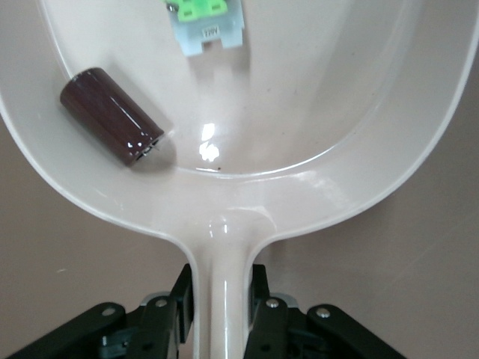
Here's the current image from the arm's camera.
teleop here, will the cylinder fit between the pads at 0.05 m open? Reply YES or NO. YES
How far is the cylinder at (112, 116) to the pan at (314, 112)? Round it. 0.12 m
